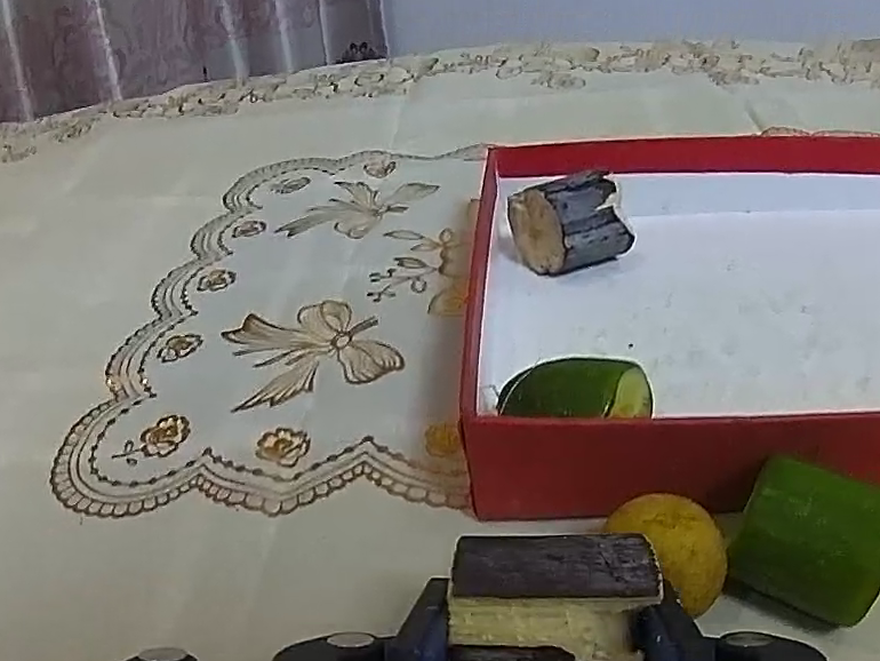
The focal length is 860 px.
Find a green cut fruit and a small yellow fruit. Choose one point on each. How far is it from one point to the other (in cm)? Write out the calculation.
Green cut fruit: pixel (813, 544), depth ≈ 17.8 cm
Small yellow fruit: pixel (685, 540), depth ≈ 18.1 cm
Difference across the image ≈ 2.8 cm
Depth difference = 18.1 - 17.8 = 0.3 cm
Straight-line distance = √(difference across the image² + depth difference²) = √(2.8² + 0.3²) = 2.8 cm
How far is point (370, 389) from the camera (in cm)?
26.9
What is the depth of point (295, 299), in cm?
32.2
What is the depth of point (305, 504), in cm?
22.7
